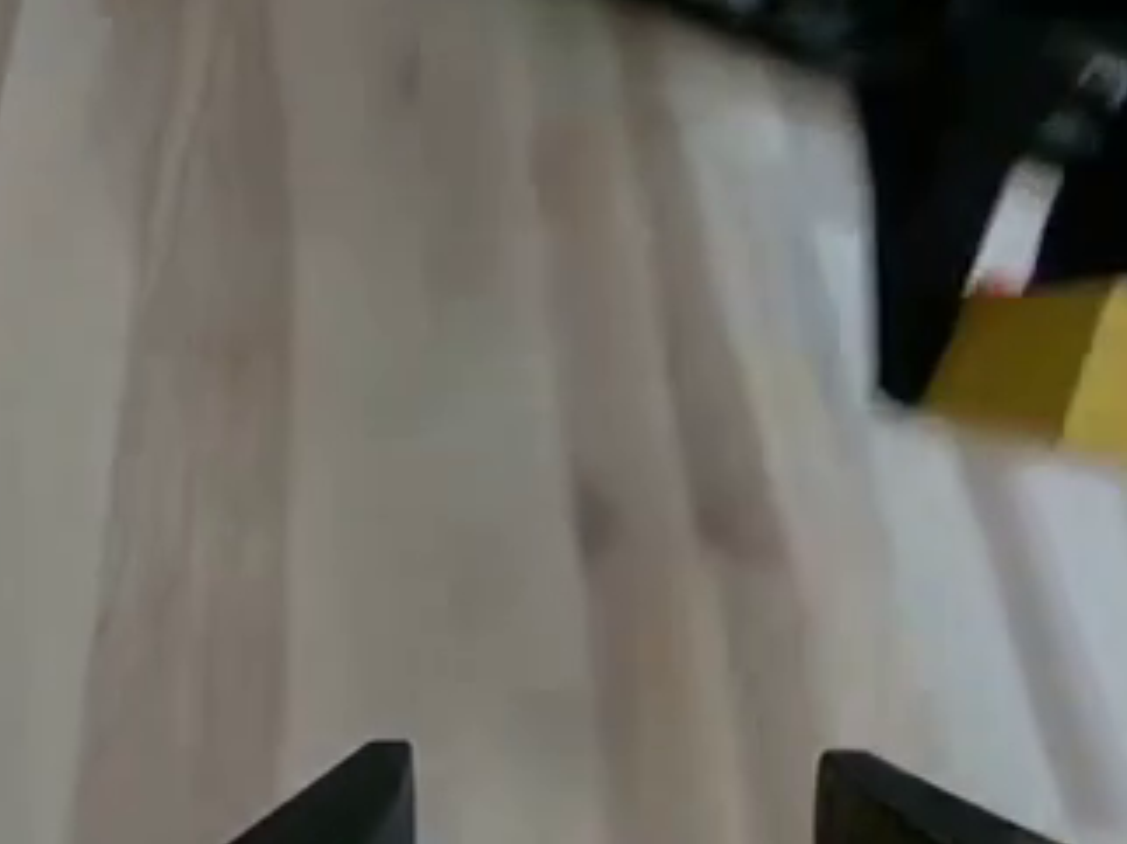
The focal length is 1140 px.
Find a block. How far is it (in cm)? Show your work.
Pixel: (1083, 365)
Endpoints: (1060, 448), (1104, 282)
Apparent span = √((1104 - 1060)² + (448 - 282)²) = 172 px
True span ≈ 3.2 cm
Distance = focal length × true span / apparent span = 1140 × 3.2 / 172 = 21.2 cm
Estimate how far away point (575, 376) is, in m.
0.38
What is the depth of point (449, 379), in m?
0.36
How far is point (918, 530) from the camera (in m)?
0.42
